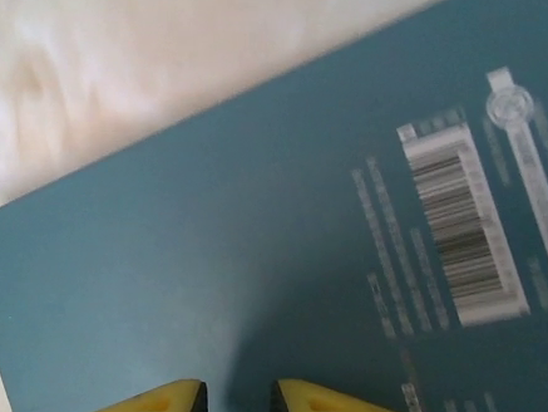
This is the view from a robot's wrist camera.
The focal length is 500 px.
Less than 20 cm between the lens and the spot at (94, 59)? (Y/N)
Y
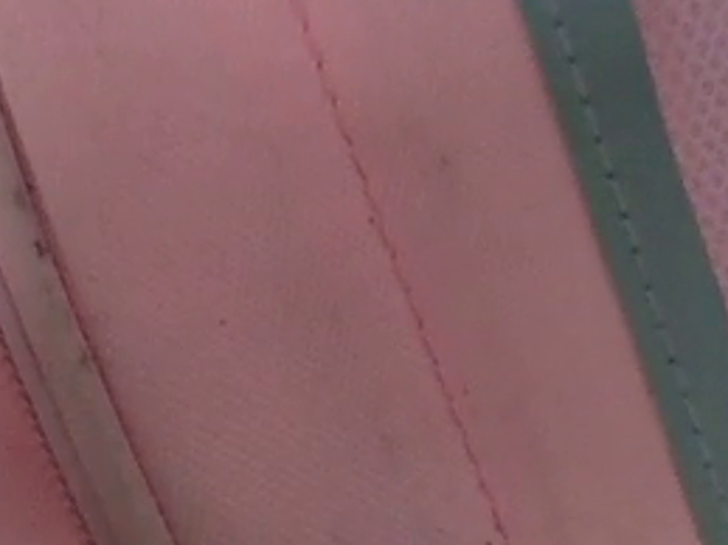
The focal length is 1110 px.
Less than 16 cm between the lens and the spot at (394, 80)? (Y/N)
Y
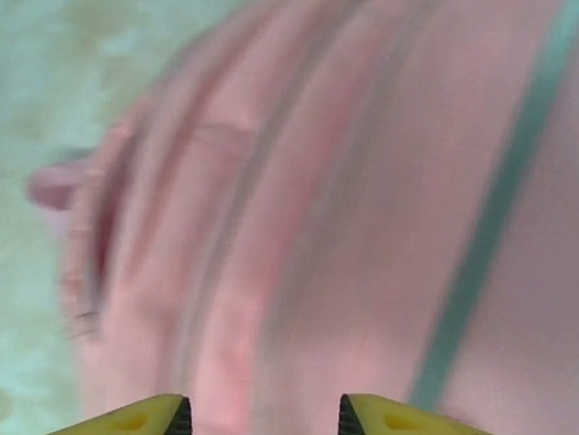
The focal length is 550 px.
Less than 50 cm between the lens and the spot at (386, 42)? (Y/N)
Y
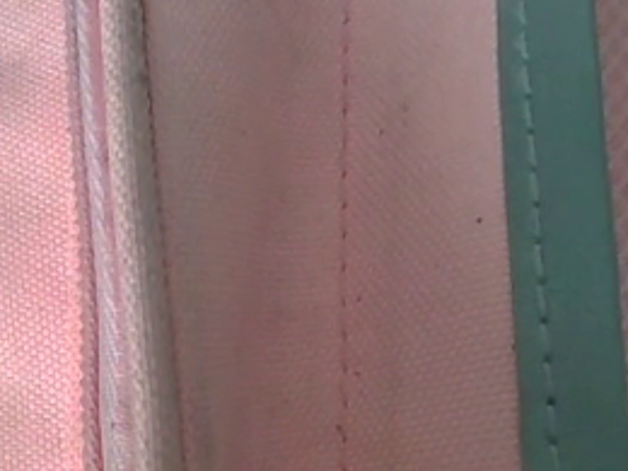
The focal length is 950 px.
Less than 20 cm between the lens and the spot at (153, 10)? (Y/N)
Y
